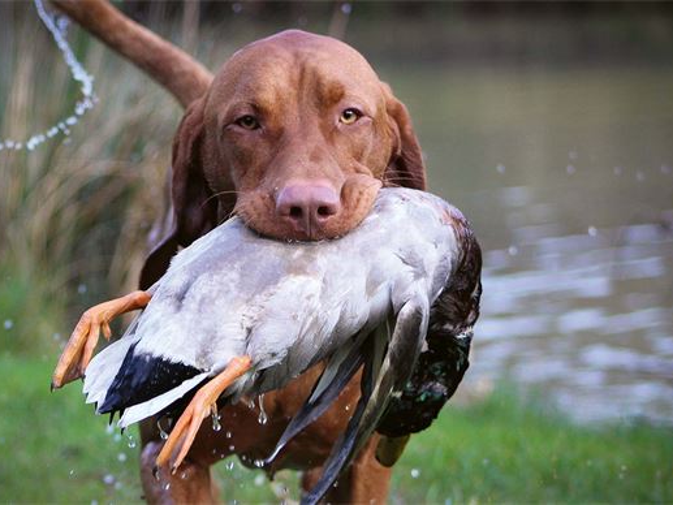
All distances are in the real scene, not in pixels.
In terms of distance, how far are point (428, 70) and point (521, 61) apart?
1.53 metres

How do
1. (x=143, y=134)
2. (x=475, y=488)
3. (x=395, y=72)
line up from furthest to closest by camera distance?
(x=395, y=72)
(x=143, y=134)
(x=475, y=488)

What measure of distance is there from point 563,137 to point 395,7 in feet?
30.9

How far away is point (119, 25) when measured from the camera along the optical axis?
4518 mm

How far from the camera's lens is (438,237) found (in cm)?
265

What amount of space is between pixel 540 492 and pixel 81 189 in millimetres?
3245

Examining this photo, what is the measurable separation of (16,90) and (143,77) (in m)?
0.70

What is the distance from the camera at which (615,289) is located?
8323mm

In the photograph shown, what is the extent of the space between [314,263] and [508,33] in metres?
20.5

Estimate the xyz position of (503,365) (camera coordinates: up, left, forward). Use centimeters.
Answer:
(-60, -89, 715)

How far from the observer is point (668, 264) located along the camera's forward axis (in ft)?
28.9

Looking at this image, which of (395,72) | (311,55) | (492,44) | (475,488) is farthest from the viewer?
(492,44)

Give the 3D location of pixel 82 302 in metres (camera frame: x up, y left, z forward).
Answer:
(-0.27, 1.35, 7.04)

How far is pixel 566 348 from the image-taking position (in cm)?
737

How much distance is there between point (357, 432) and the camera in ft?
8.49

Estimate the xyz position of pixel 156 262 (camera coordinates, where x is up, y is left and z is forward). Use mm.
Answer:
(-26, 485, 3582)

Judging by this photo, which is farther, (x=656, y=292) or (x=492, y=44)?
(x=492, y=44)

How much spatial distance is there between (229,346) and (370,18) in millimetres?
20442

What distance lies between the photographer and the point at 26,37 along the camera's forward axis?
6.82m

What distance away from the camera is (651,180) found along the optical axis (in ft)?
36.5

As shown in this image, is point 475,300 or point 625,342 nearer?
point 475,300

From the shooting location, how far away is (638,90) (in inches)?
623

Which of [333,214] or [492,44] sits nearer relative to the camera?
[333,214]
